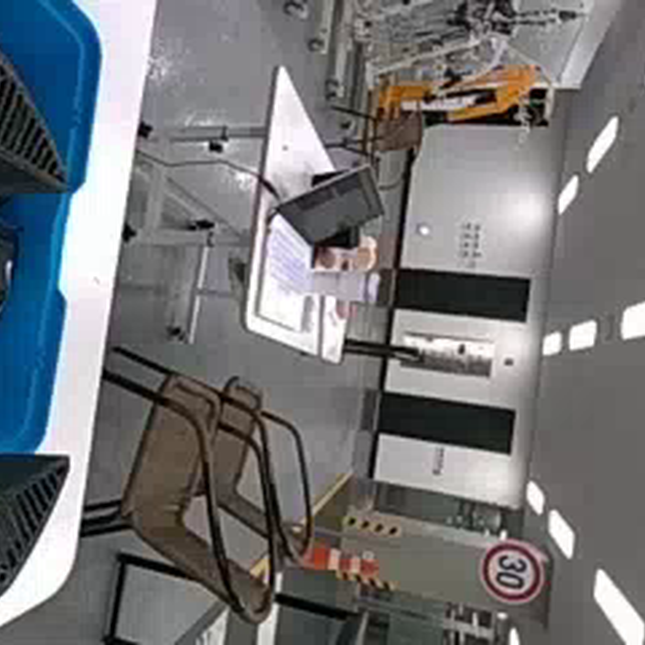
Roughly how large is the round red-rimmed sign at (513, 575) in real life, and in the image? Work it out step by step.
True size: about 47.6 cm
Edges: (513, 541), (513, 603)
Apparent size = 603 - 541 = 62 px
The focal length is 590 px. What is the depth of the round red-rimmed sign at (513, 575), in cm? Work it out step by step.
Depth = focal length * true size / apparent size = 590 * 47.6 / 62 = 453.0 cm
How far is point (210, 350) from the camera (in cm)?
295.5
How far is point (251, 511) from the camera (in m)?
1.982
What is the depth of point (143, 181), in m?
2.209
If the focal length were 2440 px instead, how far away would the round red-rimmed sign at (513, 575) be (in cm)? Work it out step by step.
Depth = focal length * true size / apparent size = 2440 * 47.6 / 62 = 1873.3 cm
